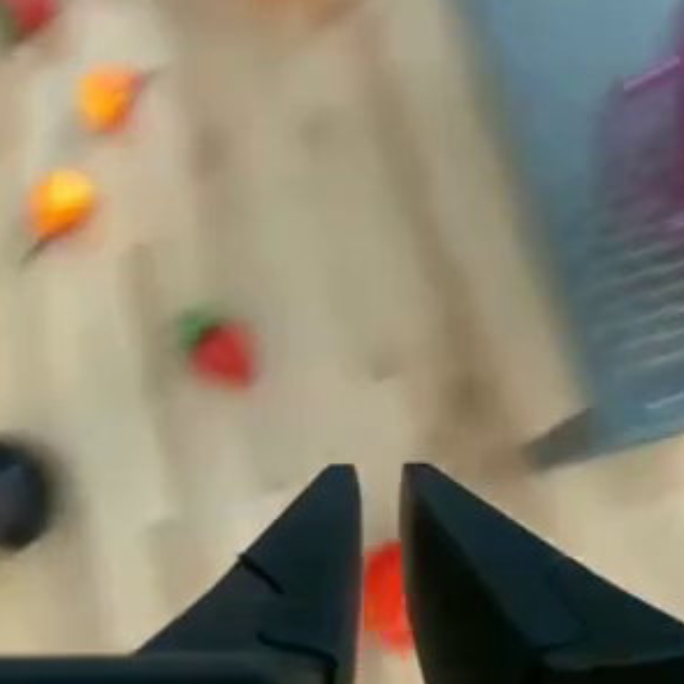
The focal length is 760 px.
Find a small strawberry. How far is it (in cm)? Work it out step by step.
Pixel: (216, 337)
Edge pixels: (186, 348), (251, 348)
Size in pixels = 251 − 186 = 65 px
Physical size ≈ 3.4 cm
Distance = focal length × physical size / size in pixels = 760 × 3.4 / 65 = 39.8 cm
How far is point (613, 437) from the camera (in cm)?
26.3
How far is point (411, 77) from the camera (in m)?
0.447
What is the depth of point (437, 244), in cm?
42.4
